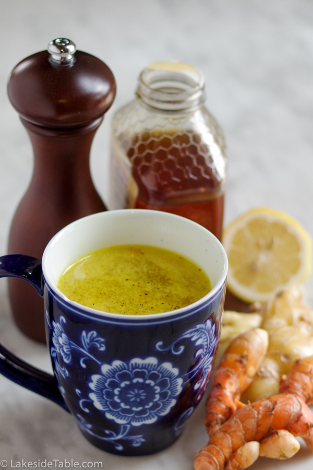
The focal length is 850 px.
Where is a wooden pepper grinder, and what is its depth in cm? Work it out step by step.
Position in the image: (60, 155)
Opposite edges: (28, 335), (72, 42)
Size in pixels = √((72 - 28)² + (335 - 42)²) = 296 px
Real size ≈ 16.4 cm
Depth = focal length · real size / size in pixels = 850 · 16.4 / 296 = 47.1 cm
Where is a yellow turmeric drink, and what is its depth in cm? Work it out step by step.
Position in the image: (134, 280)
Opposite edges: (59, 279), (209, 281)
Size in pixels = √((209 - 59)² + (281 - 279)²) = 150 px
Real size ≈ 8.1 cm
Depth = focal length · real size / size in pixels = 850 · 8.1 / 150 = 45.9 cm
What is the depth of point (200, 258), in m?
0.466
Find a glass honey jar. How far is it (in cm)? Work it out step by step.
Position in the image: (168, 148)
Opposite edges: (156, 63), (179, 214)
Size in pixels = √((179 - 156)² + (214 - 63)²) = 153 px
Real size ≈ 9.6 cm
Depth = focal length · real size / size in pixels = 850 · 9.6 / 153 = 53.3 cm
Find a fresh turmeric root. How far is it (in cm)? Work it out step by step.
Position in the image: (235, 376)
Opposite edges: (207, 432), (259, 328)
Size in pixels = √((259 - 207)² + (432 - 328)²) = 116 px
Real size ≈ 6.8 cm
Depth = focal length · real size / size in pixels = 850 · 6.8 / 116 = 49.8 cm
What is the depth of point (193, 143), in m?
0.539
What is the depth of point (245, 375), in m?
0.502
